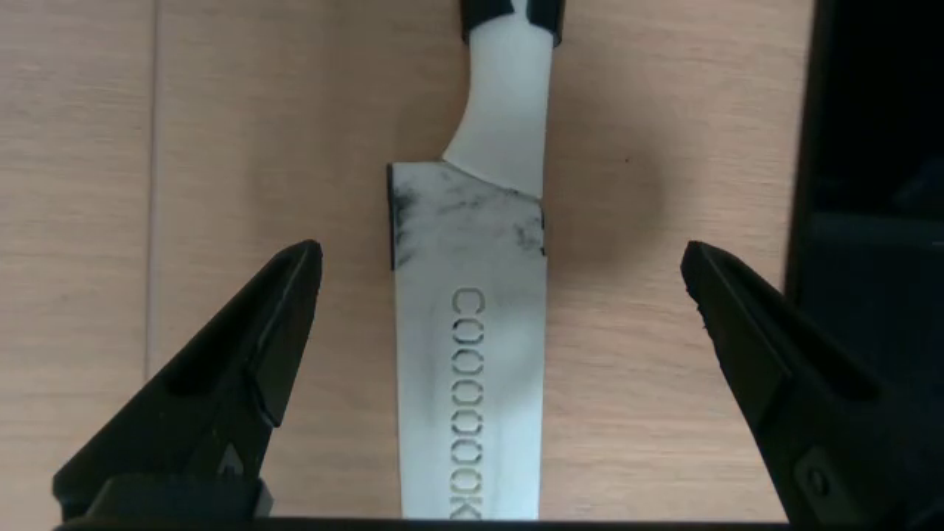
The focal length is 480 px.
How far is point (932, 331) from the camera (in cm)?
18.4
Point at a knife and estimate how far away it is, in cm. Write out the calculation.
Position in the image: (466, 216)
Endpoints: (391, 254), (546, 262)
Apparent size = √((546 − 391)² + (262 − 254)²) = 155 px
Physical size ≈ 5.1 cm
Distance = focal length × physical size ÷ apparent size = 480 × 5.1 ÷ 155 = 15.8 cm
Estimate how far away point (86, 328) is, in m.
0.161
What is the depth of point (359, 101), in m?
0.167
